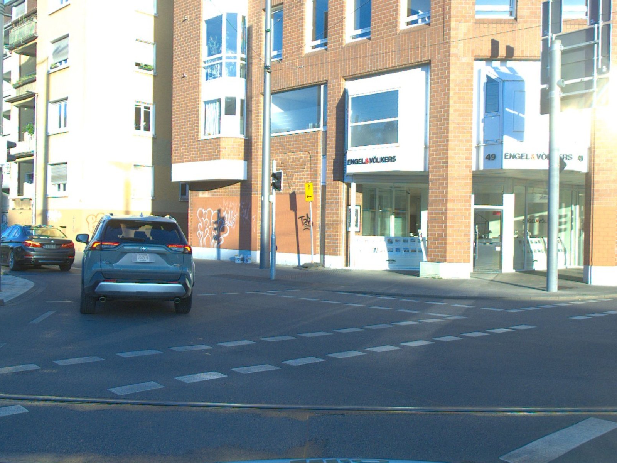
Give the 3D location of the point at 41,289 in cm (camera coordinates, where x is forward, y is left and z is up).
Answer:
(1414, 608, -125)

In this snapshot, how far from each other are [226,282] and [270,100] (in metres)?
9.74

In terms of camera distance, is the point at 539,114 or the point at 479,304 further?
the point at 539,114

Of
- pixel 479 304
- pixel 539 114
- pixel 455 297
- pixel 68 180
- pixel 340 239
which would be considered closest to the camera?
pixel 479 304

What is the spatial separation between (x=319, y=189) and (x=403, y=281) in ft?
21.0

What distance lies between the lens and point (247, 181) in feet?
84.2

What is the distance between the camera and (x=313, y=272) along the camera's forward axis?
2063cm

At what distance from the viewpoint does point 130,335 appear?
8.45m

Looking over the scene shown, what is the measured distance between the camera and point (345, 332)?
29.7 ft

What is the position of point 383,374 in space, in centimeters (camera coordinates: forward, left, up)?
(637, -77, -139)

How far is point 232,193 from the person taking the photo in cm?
2641

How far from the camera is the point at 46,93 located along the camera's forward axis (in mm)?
35846

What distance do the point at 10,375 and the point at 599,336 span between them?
7.81 meters

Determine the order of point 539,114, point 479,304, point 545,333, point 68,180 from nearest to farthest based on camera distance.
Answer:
point 545,333
point 479,304
point 539,114
point 68,180

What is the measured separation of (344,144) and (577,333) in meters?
13.9

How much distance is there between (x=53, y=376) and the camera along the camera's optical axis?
605 centimetres

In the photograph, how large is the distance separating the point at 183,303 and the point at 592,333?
6354mm

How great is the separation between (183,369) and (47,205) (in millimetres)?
32497

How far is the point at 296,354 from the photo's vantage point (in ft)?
24.4

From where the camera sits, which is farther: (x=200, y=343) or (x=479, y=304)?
(x=479, y=304)

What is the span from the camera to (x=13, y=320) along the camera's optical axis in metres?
9.20

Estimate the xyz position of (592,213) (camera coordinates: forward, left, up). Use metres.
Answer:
(19.13, -8.72, 0.53)
